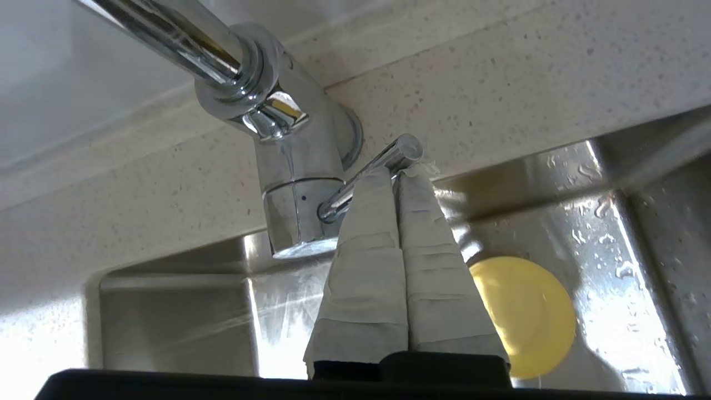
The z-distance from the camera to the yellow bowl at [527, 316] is 37 centimetres.
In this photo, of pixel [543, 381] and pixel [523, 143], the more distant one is pixel [543, 381].
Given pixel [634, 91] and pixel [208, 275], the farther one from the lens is pixel [208, 275].
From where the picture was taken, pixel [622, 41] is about 21 centimetres away.
